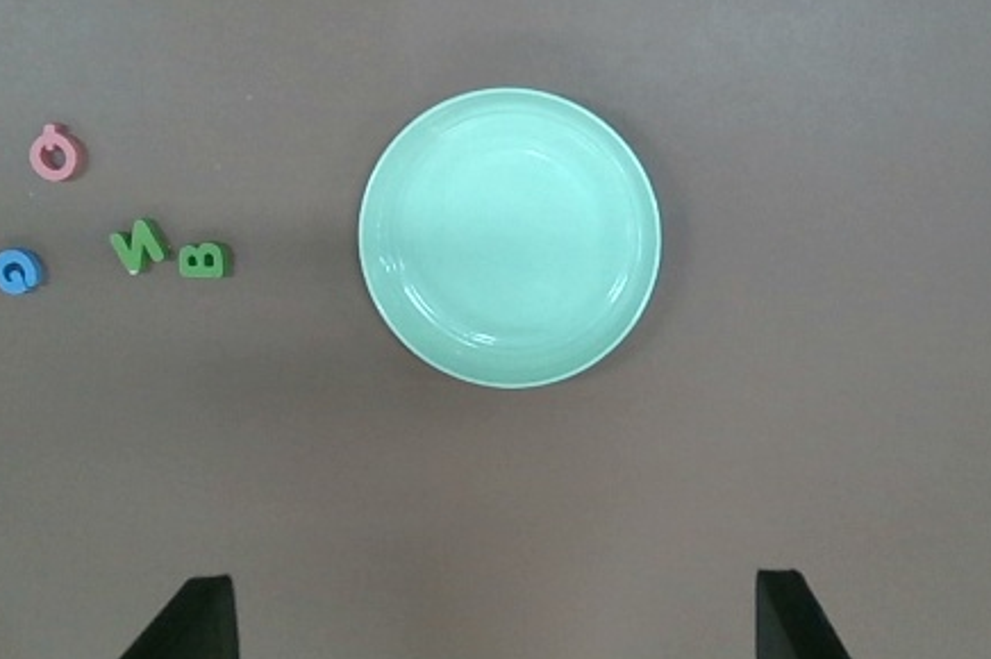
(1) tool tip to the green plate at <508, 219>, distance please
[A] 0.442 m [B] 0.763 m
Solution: A
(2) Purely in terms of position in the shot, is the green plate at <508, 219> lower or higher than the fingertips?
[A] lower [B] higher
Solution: B
